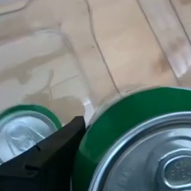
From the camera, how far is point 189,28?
39.0 cm
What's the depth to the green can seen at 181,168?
6.5 cm
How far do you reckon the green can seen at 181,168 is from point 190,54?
37.0 cm
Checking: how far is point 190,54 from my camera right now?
38.8 cm
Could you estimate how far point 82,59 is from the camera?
34.1 cm
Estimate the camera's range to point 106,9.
35.3 cm
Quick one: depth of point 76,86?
33.7 cm
